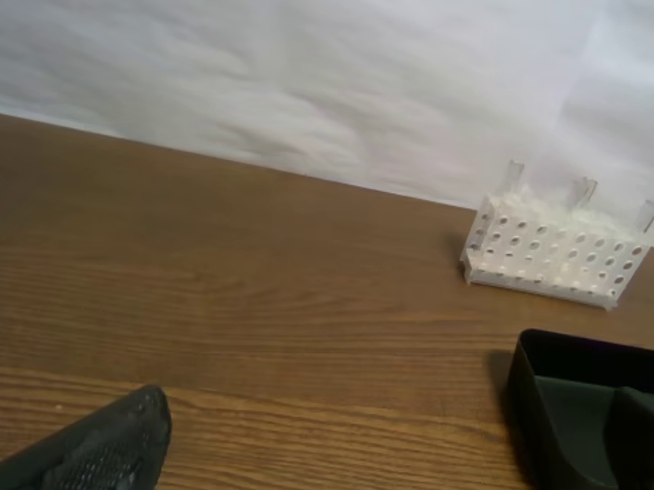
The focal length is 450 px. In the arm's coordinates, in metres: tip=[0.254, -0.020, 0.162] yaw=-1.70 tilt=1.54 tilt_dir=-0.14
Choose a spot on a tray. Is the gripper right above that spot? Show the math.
Tray: pixel (576, 417)
Going straight down, the gripper lands: below the image
Offset right in the image: about 0.183 m
Offset up in the image: about 0.182 m
Image right, in the arm's axes = (cos(yaw), sin(yaw)) = (cos(-1.70), sin(-1.70)) = (-0.129, -0.992)
Image up, in the arm's axes = (-sin(yaw), cos(yaw)) = (0.992, -0.129)
Move = offset right * image right + offset up * image up = 0.183 * (-0.129, -0.992) + 0.182 * (0.992, -0.129) = (0.157, -0.205) m
Target = tip + move = (0.254, -0.020) + (0.157, -0.205) = (0.411, -0.225) m
Distance to move = sqrt(0.157^2 + (-0.205)^2) = 0.258 m
Lined up (within 0.02 m)? 0.258 >= 0.02, so no
